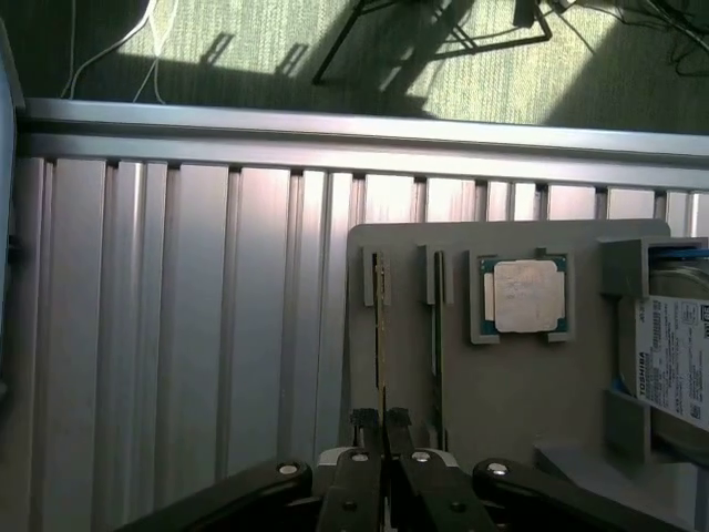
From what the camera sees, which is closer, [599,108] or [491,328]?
[491,328]

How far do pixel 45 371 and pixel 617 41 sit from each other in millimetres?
1415

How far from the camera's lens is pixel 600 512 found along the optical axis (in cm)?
8.2

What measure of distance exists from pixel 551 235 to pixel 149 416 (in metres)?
0.284

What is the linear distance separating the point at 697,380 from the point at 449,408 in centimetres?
13.0

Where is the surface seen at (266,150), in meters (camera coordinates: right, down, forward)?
(-0.056, -0.079, 0.282)

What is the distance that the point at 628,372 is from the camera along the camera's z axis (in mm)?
262

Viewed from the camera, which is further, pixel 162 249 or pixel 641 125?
pixel 641 125

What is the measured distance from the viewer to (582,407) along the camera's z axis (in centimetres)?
27.8

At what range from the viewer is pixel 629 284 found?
0.822 ft

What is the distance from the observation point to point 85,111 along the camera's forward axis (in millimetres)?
278

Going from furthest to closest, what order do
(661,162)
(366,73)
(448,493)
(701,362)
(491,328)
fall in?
(366,73), (661,162), (491,328), (701,362), (448,493)

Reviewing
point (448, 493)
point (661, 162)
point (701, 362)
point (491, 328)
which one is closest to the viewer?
point (448, 493)

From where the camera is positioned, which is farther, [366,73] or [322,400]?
[366,73]

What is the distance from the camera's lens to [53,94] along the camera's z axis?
1102mm

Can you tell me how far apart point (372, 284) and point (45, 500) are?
0.835 feet

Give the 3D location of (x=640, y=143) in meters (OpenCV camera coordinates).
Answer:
(0.190, -0.085, 0.286)

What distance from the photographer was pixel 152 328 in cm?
28.1

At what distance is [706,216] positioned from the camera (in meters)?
0.287

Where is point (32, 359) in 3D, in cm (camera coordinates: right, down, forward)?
(-20.8, 5.7, 28.0)

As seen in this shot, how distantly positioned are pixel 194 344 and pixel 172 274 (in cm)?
4.7

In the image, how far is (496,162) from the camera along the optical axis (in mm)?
285

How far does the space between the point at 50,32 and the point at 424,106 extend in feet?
3.202
